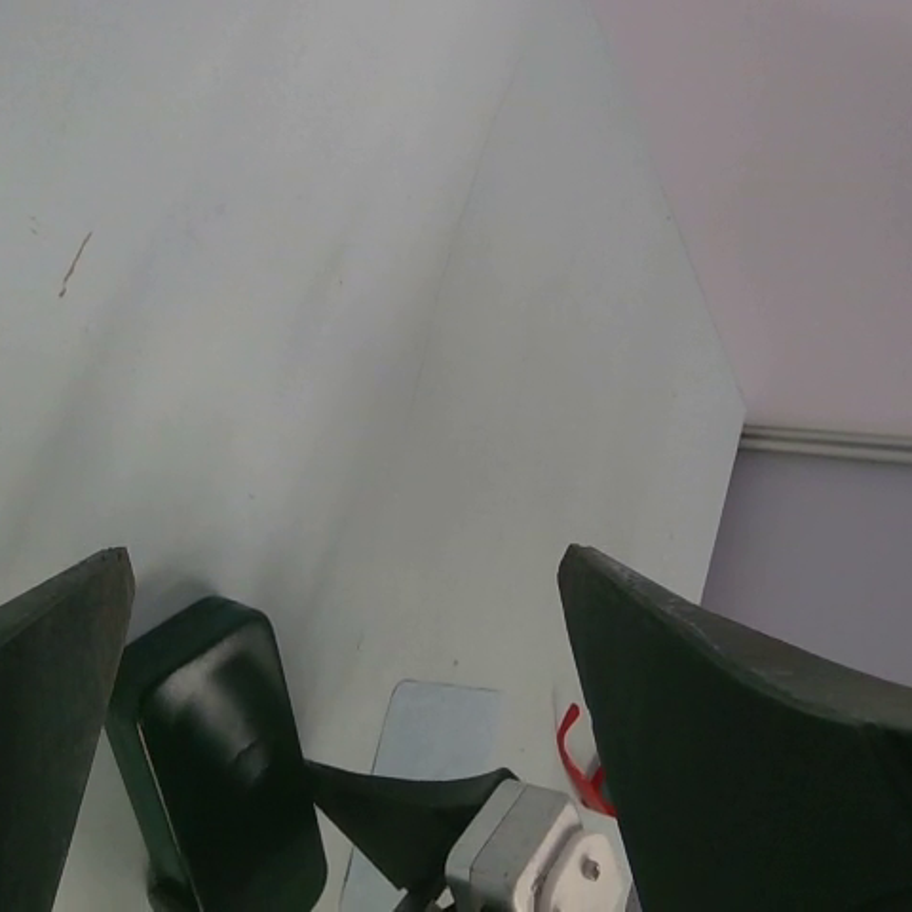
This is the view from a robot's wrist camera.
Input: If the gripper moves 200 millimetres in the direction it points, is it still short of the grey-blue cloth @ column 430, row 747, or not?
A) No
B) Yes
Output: A) No
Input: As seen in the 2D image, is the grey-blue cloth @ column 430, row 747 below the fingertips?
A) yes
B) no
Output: A) yes
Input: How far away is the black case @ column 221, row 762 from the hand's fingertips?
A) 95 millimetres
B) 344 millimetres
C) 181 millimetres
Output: C) 181 millimetres
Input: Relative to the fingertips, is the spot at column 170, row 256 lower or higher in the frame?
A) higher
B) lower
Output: A) higher
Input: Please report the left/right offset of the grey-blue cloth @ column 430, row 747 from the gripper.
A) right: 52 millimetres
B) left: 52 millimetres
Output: A) right: 52 millimetres
